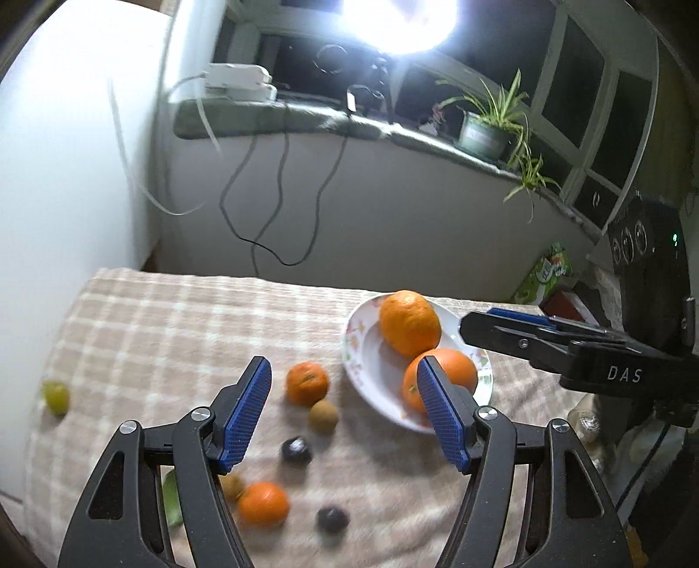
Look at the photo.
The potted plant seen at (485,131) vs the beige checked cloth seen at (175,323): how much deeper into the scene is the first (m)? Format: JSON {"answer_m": 0.285}
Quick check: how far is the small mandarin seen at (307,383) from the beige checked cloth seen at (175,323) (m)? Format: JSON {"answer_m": 0.162}
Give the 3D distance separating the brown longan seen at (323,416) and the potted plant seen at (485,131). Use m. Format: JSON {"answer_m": 0.718}
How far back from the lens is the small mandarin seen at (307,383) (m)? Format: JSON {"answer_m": 0.214}
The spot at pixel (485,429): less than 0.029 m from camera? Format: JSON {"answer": false}
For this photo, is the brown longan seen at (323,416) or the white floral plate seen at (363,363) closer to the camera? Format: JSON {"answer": "brown longan"}
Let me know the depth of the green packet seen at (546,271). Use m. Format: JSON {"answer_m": 0.768}
